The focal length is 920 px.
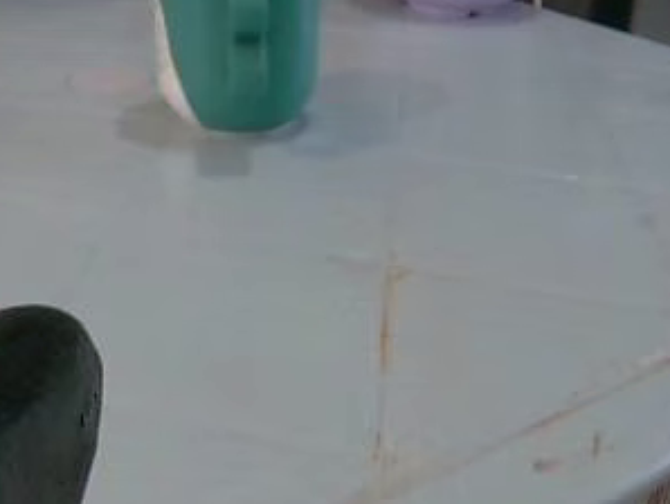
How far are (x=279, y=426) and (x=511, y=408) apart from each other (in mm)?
70

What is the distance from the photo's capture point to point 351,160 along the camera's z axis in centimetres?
43.9

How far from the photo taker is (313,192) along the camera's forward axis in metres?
0.41

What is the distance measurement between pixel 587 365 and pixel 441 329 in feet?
0.16

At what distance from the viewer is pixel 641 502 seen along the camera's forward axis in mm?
249

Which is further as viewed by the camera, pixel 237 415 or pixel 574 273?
pixel 574 273

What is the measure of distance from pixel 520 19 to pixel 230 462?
54.5 centimetres

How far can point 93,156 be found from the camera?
1.416 feet

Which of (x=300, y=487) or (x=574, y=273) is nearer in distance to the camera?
(x=300, y=487)

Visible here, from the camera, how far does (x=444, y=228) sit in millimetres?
380

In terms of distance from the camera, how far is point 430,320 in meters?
0.32

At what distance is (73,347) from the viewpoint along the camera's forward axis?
0.304ft

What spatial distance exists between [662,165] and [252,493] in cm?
30.0

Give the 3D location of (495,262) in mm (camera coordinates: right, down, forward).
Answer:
(62, 4, 356)

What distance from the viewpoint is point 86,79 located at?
528mm

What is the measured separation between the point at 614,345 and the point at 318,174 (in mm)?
169

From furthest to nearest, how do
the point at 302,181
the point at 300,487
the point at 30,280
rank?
the point at 302,181 > the point at 30,280 > the point at 300,487

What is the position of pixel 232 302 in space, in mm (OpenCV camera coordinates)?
(-36, 18, 322)

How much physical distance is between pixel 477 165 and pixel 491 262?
0.10m

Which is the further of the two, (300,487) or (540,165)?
(540,165)

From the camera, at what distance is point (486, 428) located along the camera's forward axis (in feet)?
0.87

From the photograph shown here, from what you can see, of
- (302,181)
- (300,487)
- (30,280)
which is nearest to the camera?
(300,487)

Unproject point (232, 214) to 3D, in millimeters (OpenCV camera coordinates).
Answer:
(-42, -15, 382)
